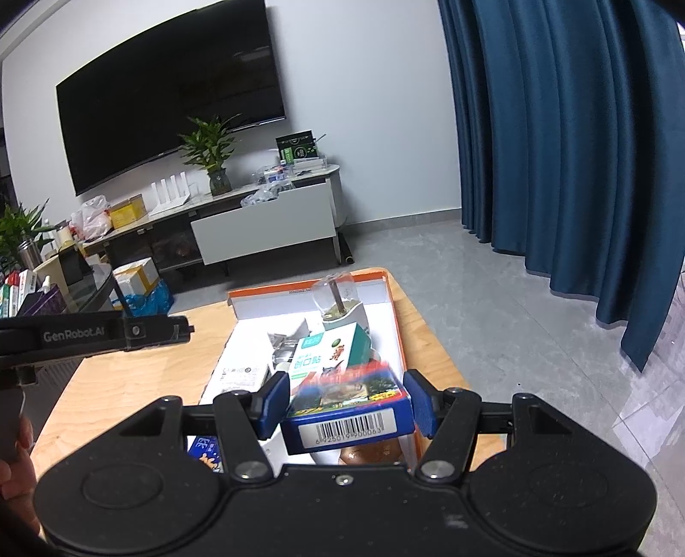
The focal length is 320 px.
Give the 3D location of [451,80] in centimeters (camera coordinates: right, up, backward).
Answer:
(55.7, 116.3, -131.6)

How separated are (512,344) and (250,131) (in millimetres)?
1586

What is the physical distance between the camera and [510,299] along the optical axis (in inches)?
41.98

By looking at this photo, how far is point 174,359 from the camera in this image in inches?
16.25

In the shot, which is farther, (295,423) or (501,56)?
(501,56)

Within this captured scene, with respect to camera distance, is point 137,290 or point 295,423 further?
point 137,290

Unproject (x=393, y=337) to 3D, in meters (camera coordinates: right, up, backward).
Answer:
(0.057, -0.042, -0.376)

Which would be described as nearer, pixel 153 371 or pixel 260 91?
pixel 153 371

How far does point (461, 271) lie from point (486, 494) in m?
1.362

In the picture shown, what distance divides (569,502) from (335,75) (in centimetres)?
181.1

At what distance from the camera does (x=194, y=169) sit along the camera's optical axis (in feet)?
4.985

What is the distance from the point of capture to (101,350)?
4.51 inches

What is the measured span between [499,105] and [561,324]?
36.29 inches

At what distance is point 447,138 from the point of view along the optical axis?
1586mm

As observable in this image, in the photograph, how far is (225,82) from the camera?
4.171ft

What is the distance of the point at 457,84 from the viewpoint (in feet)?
4.169

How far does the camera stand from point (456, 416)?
0.266 feet

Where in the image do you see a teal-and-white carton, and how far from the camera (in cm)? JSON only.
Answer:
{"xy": [330, 348], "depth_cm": 28.8}

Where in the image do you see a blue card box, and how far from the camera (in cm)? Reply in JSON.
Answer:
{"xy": [349, 411], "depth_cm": 11.2}
